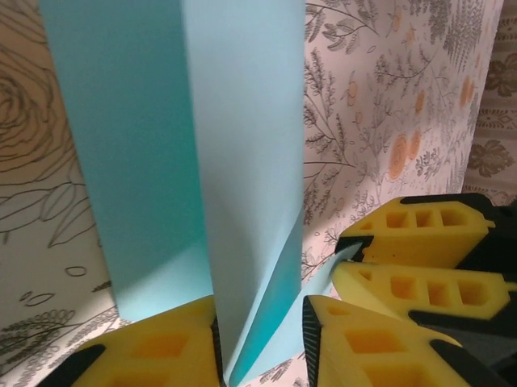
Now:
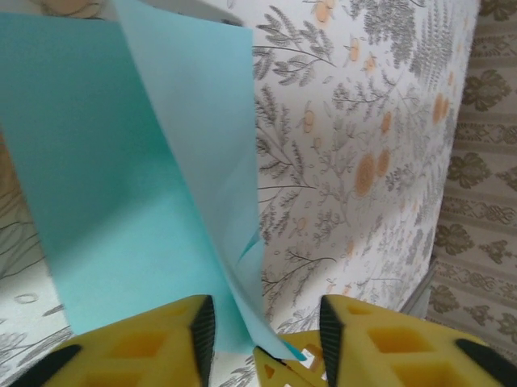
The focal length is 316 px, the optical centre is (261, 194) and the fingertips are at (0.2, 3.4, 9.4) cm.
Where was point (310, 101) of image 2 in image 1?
[354, 72]
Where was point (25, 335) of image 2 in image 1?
[74, 313]
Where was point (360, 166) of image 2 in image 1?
[395, 147]
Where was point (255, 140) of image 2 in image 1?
[303, 109]
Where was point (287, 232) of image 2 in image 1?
[328, 212]
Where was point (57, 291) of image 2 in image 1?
[107, 264]
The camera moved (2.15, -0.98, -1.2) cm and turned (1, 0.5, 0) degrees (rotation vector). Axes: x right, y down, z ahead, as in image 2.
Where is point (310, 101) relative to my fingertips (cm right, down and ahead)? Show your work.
Match in image 1: (354, 72)
Lens distortion: small
Without the rotation = (354, 72) rotated by (-1, -0.5, 0) degrees = (350, 79)
Disparity in x = 350 − 310 = 40 px
Pixels from centre = 350 − 261 = 89 px
Depth = (focal length × move right − pixels from centre × move ahead) ÷ disparity = (316 × 2.15 − 89 × (-1.2)) ÷ 40 = (679.4 − (-106.8)) ÷ 40 = 786.2 ÷ 40 = 19.7 cm
Right of the camera = (x − centre x) × depth ÷ focal length = (310 − 261) × 19.7 ÷ 316 = 3.1 cm
Down from the camera = (y − centre y) × depth ÷ focal length = (101 − 194) × 19.7 ÷ 316 = -5.8 cm
From the fingertips = (right, down, depth) − fingertips = (3.1, -5.8, 19.7) − (0.2, 3.4, 9.4) = (2.9, -9.2, 10.3) cm
Between the fingers? no
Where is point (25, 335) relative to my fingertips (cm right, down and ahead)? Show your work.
Match in image 1: (74, 313)
Lens distortion: small
Without the rotation = (74, 313) rotated by (-1, -0.5, 0) degrees = (69, 320)
Disparity in x = 69 − 25 = 44 px
Pixels from centre = 69 − 261 = -192 px
Depth = (focal length × move right − pixels from centre × move ahead) ÷ disparity = (316 × 2.15 − (-192) × (-1.2)) ÷ 44 = (679.4 − 230.4) ÷ 44 = 449 ÷ 44 = 10.2 cm
Right of the camera = (x − centre x) × depth ÷ focal length = (25 − 261) × 10.2 ÷ 316 = -7.6 cm
Down from the camera = (y − centre y) × depth ÷ focal length = (335 − 194) × 10.2 ÷ 316 = 4.6 cm
From the fingertips = (right, down, depth) − fingertips = (-7.6, 4.6, 10.2) − (0.2, 3.4, 9.4) = (-7.8, 1.2, 0.8) cm
Between the fingers? no
